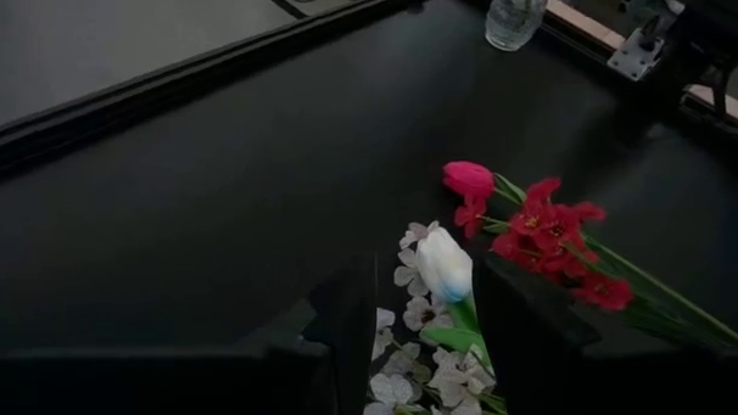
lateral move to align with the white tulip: 2 cm right
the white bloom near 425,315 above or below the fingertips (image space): below
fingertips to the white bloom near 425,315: 18 cm
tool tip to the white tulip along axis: 12 cm
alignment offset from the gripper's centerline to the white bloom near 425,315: 1 cm right / 11 cm down
